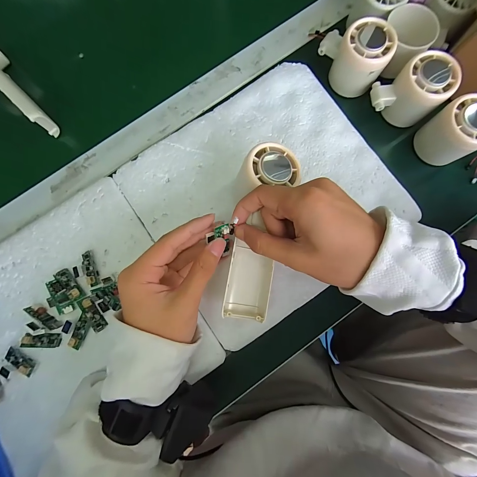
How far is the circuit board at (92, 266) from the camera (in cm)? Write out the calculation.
Endpoints: (84, 252), (95, 287)
Physical size ≈ 4.0 cm
Size in the image = √((95 - 84)² + (287 - 252)²) = 37 px
Focal length ≈ 240 px
Distance = focal length · physical size / size in the image = 240 · 4.0 / 37 = 25.9 cm
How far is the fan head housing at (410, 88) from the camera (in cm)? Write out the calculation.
Endpoints: (376, 111), (455, 59)
Physical size ≈ 10.5 cm
Size in the image = √((455 - 376)² + (111 - 59)²) = 95 px
Distance = focal length · physical size / size in the image = 240 · 10.5 / 95 = 26.5 cm
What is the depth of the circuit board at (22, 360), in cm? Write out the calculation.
Endpoints: (7, 351), (33, 370)
Physical size ≈ 3.4 cm
Size in the image = √((33 - 7)² + (370 - 351)²) = 32 px
Distance = focal length · physical size / size in the image = 240 · 3.4 / 32 = 25.5 cm
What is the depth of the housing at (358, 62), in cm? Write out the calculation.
Endpoints: (328, 74), (397, 43)
Physical size ≈ 8.7 cm
Size in the image = √((397 - 328)² + (74 - 43)²) = 76 px
Distance = focal length · physical size / size in the image = 240 · 8.7 / 76 = 27.5 cm
